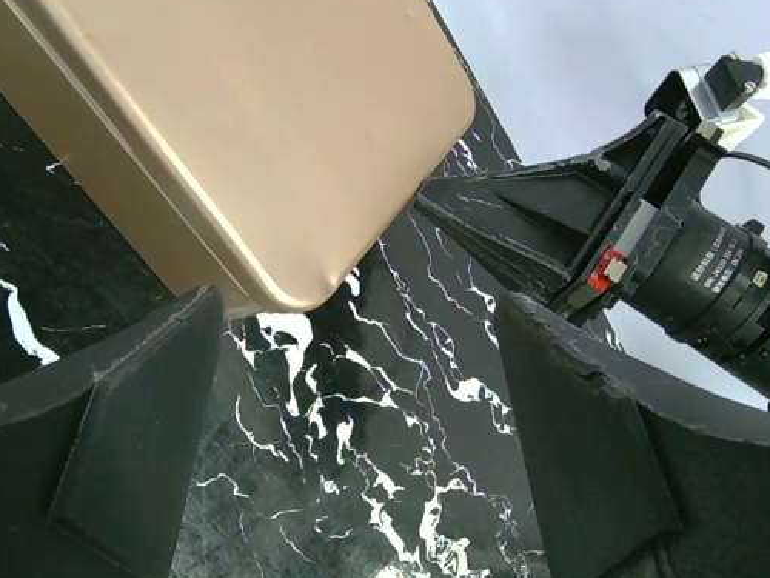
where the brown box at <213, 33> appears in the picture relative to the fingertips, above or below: above
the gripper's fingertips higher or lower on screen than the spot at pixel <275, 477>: higher
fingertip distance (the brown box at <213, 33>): 130 millimeters
